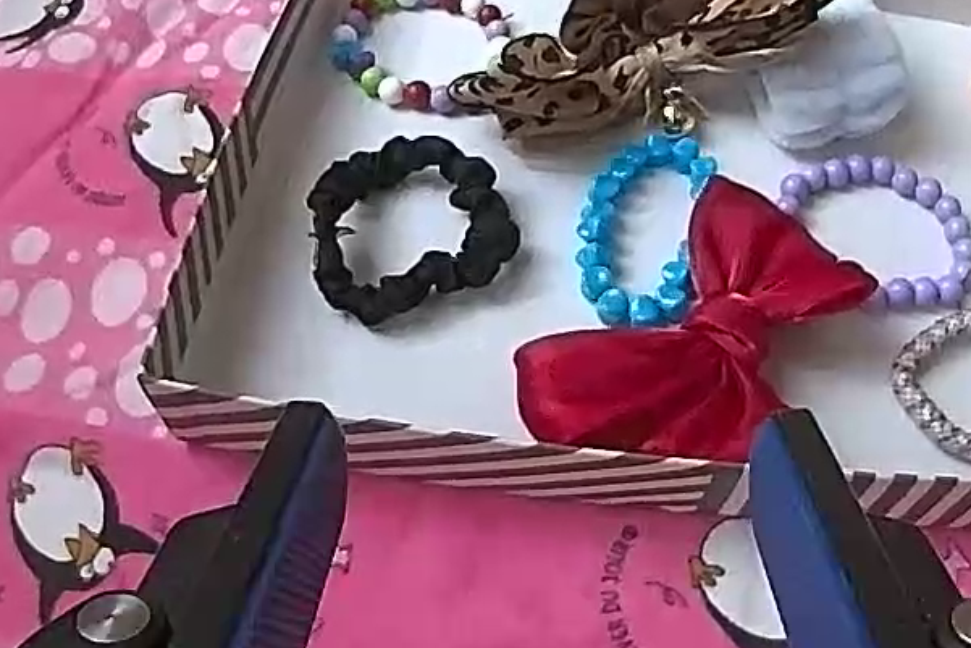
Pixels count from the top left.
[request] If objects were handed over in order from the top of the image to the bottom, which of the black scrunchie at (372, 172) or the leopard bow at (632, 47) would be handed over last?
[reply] the black scrunchie
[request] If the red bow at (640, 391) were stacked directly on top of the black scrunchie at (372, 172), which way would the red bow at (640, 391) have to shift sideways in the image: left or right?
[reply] left
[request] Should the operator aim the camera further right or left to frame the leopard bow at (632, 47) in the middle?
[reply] right
